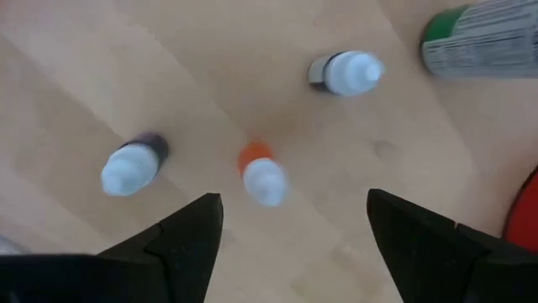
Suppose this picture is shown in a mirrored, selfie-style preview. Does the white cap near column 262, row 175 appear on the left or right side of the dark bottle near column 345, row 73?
right

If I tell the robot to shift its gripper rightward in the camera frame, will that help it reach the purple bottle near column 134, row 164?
no

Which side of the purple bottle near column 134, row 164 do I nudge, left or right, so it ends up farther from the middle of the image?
right

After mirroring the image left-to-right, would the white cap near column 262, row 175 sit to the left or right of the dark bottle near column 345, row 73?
right

